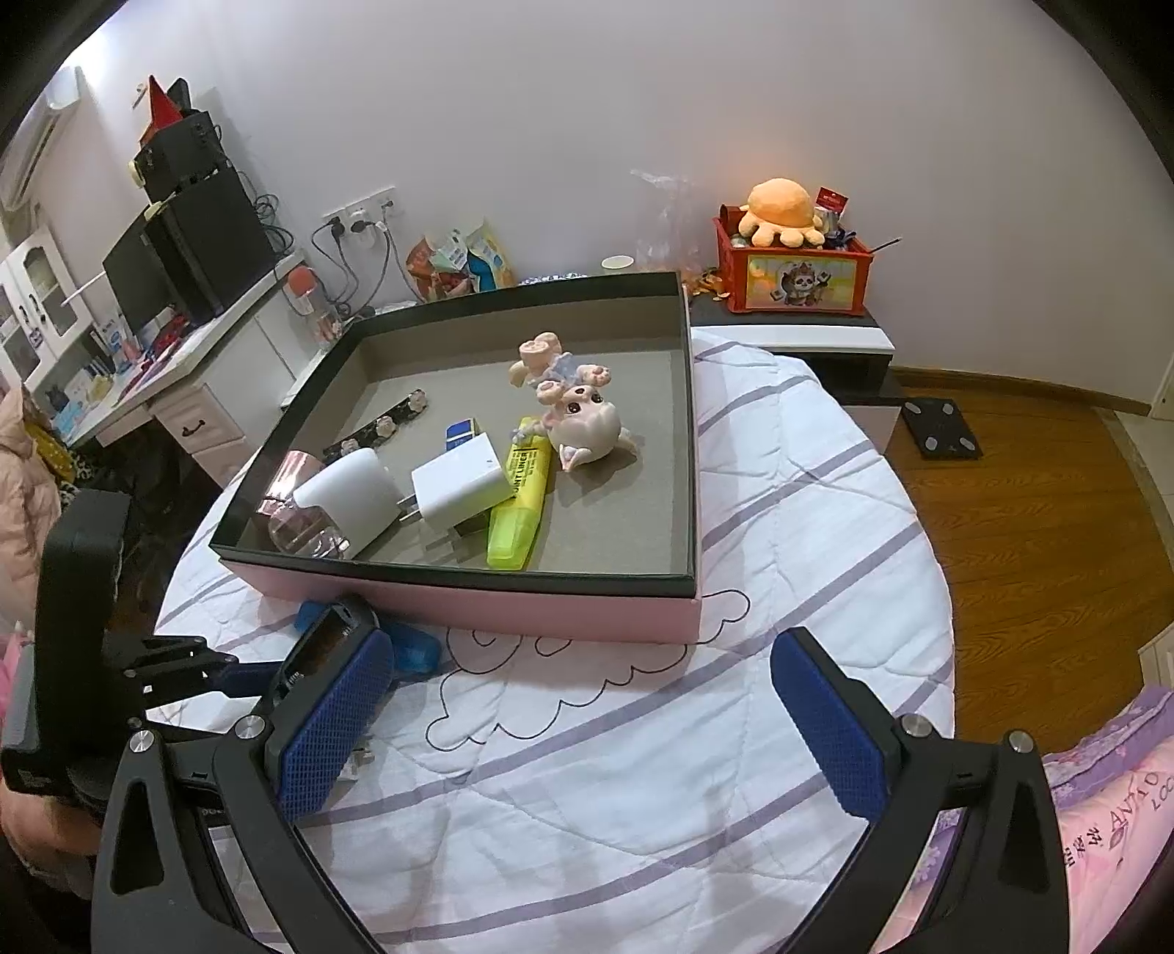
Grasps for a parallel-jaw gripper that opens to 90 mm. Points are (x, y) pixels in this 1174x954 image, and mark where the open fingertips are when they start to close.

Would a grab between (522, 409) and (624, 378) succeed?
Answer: Yes

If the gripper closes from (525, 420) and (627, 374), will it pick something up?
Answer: Yes

